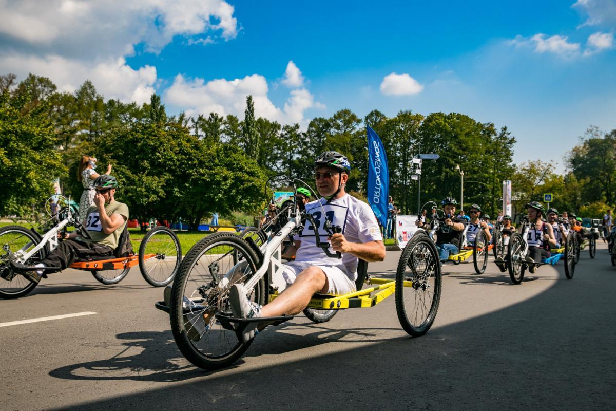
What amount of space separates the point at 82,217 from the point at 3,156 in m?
8.83

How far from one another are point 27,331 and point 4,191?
43.9ft

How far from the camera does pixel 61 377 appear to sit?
3215 millimetres

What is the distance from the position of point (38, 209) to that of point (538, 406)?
17261 mm

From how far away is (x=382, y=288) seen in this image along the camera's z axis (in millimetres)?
4508

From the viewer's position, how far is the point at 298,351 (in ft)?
13.3

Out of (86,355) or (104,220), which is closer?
(86,355)

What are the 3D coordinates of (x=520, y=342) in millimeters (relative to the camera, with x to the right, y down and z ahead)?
(1995, 1283, 4504)

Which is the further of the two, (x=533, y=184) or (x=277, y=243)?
(x=533, y=184)

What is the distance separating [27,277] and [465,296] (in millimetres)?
6089

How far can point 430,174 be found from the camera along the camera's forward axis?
62.0 meters

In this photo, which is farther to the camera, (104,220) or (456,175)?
(456,175)

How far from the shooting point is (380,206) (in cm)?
1456

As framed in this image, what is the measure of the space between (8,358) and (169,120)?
5407cm

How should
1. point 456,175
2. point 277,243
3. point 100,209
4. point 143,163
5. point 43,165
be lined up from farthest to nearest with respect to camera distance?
point 456,175 > point 143,163 > point 43,165 > point 100,209 > point 277,243

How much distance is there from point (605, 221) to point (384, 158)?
25180 mm

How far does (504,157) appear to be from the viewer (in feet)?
204

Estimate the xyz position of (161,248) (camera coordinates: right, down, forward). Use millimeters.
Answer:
(-2500, 740, 8195)

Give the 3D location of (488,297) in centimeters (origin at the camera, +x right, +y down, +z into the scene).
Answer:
(273, 139, 725)

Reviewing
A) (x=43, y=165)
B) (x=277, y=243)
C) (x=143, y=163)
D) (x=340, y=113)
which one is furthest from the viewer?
(x=340, y=113)

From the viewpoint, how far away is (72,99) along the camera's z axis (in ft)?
163

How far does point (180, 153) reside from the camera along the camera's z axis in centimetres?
3070

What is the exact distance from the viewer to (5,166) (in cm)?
1530
